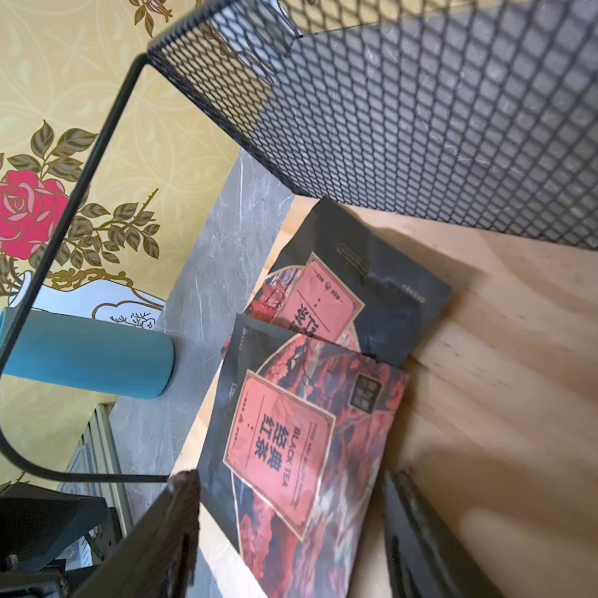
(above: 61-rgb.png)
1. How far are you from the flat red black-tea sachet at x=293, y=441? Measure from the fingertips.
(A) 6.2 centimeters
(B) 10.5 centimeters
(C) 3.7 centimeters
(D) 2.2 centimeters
(D) 2.2 centimeters
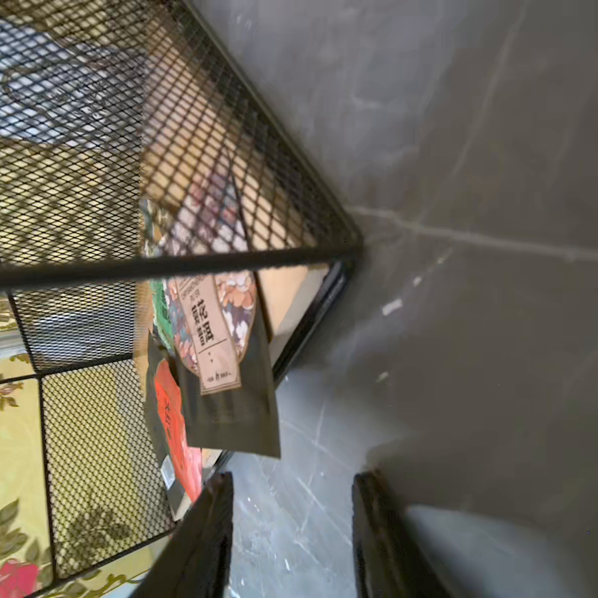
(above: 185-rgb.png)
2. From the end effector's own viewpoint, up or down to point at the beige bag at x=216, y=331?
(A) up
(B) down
(A) up
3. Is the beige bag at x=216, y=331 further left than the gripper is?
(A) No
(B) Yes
(B) Yes
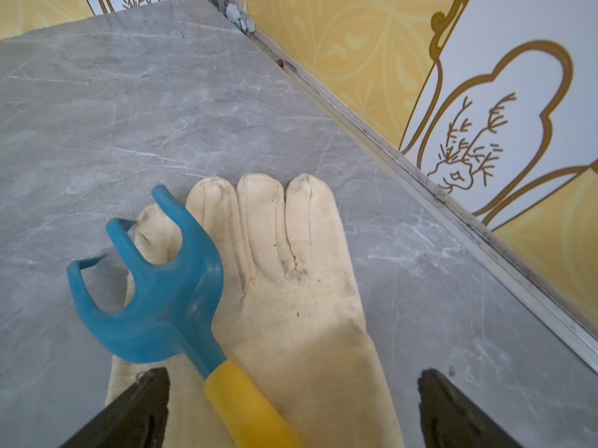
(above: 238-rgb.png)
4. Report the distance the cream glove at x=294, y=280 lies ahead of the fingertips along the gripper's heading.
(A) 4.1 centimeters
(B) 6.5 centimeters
(B) 6.5 centimeters
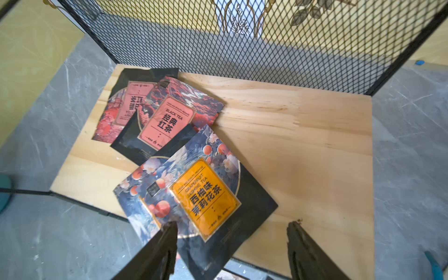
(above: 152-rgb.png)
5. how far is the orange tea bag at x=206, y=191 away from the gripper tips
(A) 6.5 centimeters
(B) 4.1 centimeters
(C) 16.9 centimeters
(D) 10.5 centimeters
(B) 4.1 centimeters
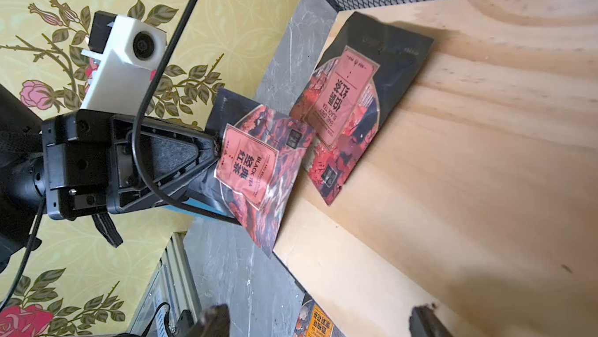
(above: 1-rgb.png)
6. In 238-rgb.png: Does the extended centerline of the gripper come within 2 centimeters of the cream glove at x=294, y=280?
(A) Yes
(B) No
(A) Yes
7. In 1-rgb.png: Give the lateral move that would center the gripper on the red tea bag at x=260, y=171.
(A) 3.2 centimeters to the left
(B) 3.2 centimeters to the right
(A) 3.2 centimeters to the left
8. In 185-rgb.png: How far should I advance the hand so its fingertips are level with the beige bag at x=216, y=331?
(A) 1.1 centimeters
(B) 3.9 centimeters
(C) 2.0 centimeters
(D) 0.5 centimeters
(B) 3.9 centimeters
